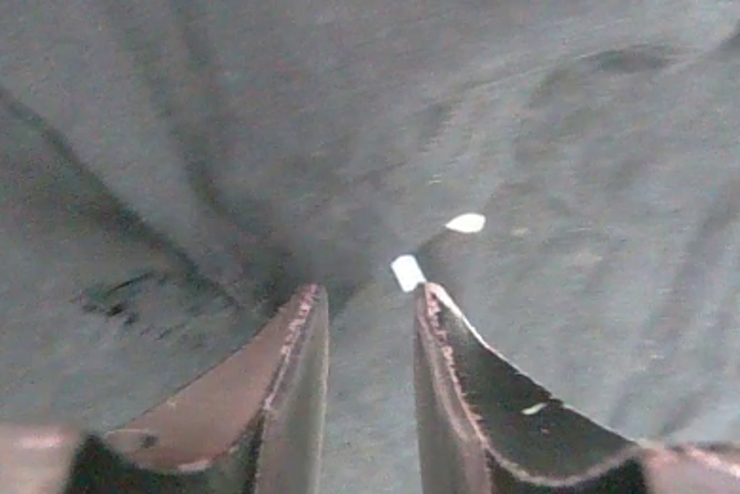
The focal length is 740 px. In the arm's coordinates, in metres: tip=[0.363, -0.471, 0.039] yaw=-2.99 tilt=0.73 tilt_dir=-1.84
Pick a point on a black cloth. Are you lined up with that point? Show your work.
Black cloth: pixel (221, 19)
Where the gripper would land if lowered straight down: (347, 283)
Offset right in the picture: about -0.026 m
Offset up in the picture: about 0.055 m
Picture right, in the arm's axes = (cos(yaw), sin(yaw)) = (cos(-2.99), sin(-2.99)) = (-0.989, -0.151)
Picture up, in the arm's axes = (-sin(yaw), cos(yaw)) = (0.151, -0.989)
Move = offset right * picture right + offset up * picture up = -0.026 * (-0.989, -0.151) + 0.055 * (0.151, -0.989) = (0.034, -0.050) m
Target = tip + move = (0.363, -0.471) + (0.034, -0.050) = (0.397, -0.521) m
Length of the move = sqrt(0.034^2 + (-0.050)^2) = 0.060 m
Lined up (within 0.02 m)? 0.060 >= 0.02, so no
